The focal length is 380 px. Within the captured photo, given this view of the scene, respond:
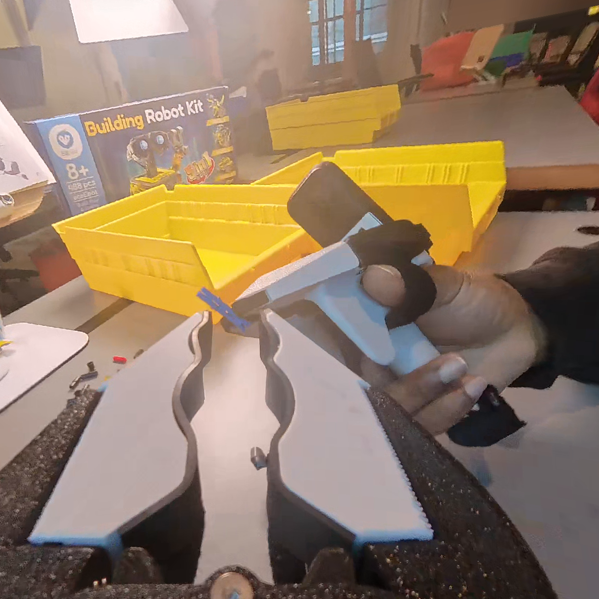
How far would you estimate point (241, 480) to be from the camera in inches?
9.63

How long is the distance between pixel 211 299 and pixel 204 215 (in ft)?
1.69

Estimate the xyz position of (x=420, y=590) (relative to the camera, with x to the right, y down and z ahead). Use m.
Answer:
(0.018, 0.043, 0.054)

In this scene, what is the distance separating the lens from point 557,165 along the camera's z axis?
63.5 cm

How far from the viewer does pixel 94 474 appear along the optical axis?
0.211 ft

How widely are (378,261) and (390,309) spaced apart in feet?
0.08

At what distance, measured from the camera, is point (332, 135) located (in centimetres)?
102.6

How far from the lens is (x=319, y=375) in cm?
10.1

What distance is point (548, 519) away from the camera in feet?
0.71

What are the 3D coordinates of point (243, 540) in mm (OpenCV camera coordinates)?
(-34, 144, 207)

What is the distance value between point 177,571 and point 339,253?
0.627 ft

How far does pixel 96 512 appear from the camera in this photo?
0.189 feet

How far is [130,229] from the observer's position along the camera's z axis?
610 millimetres

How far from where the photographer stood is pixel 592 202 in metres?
0.68

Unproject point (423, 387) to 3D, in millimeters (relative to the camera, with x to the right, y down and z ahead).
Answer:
(62, 48, 206)
